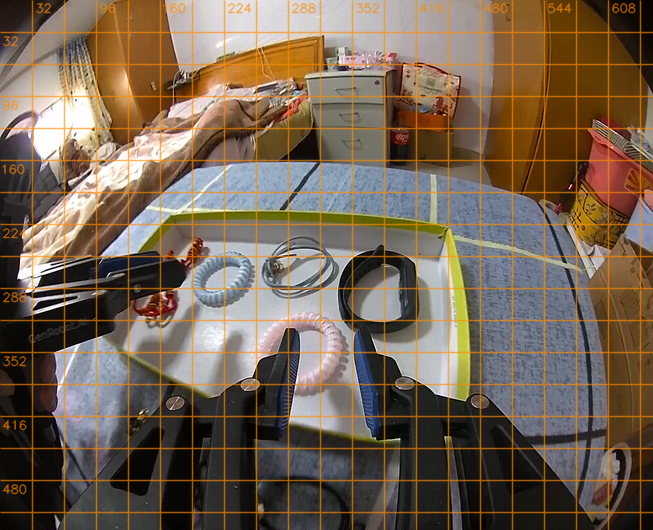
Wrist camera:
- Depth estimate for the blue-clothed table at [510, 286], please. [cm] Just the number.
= 16.6
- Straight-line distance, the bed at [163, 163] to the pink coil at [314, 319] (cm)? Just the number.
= 84.6
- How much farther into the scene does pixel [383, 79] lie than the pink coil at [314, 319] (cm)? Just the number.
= 70.4
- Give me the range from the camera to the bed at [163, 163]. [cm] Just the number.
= 66.7
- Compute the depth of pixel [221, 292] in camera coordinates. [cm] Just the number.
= 18.6
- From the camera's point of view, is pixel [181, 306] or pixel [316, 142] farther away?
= pixel [316, 142]
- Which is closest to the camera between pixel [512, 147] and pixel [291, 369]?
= pixel [291, 369]
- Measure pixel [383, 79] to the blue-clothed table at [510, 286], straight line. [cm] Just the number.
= 114.1
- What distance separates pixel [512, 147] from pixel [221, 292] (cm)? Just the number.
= 119.3
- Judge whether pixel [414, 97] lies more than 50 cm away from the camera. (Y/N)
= Y.
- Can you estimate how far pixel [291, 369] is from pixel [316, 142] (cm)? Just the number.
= 144.4
